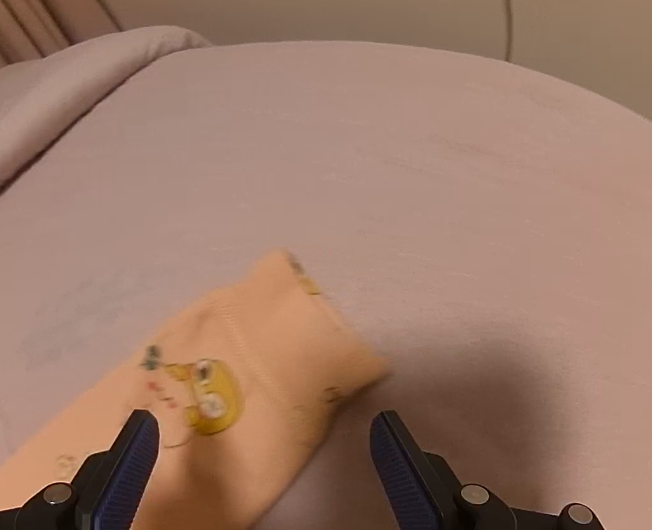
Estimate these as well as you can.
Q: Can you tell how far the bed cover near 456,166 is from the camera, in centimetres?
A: The camera is 19.0cm from the bed cover near 456,166.
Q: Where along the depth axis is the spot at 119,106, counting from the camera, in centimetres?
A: Around 38.0cm.
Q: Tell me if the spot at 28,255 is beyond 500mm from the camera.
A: No
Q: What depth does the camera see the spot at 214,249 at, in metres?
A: 0.193m, roughly.
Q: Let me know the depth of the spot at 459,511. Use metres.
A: I'd estimate 0.068m.
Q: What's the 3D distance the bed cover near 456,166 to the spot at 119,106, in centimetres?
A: Roughly 37.6cm in a straight line.
